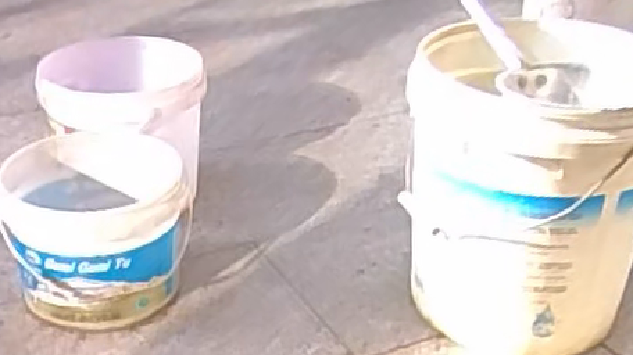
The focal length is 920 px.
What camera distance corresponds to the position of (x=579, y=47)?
1.208 metres

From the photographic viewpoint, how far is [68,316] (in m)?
1.154

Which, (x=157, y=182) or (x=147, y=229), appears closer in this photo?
(x=147, y=229)

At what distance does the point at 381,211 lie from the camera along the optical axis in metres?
1.464

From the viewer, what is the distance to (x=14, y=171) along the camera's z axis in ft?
4.162

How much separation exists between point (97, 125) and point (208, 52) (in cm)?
88.6

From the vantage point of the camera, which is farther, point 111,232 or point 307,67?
point 307,67

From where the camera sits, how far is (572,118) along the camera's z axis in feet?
3.247

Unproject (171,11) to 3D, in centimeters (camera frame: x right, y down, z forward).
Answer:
(-36.3, -41.5, 230.8)

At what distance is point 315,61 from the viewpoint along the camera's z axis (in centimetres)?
200.0

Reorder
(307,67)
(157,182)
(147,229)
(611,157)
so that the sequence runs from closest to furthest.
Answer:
(611,157) → (147,229) → (157,182) → (307,67)

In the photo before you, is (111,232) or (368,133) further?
(368,133)

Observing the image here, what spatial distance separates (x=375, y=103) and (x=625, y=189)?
0.881 meters

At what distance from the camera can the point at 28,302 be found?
3.818ft

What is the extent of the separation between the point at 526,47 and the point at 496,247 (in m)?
0.312

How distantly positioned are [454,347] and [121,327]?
0.426 m

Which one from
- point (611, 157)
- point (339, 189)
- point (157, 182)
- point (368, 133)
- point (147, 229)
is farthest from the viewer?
point (368, 133)

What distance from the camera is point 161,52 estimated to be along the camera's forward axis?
1460 mm

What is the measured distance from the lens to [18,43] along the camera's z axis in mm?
2094

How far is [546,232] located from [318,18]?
134.6 cm

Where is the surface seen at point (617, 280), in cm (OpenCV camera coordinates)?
(36.7, 12.6, 113.5)

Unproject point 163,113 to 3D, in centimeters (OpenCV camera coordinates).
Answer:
(-22.0, -9.2, 131.7)

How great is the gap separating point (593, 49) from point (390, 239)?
16.00 inches
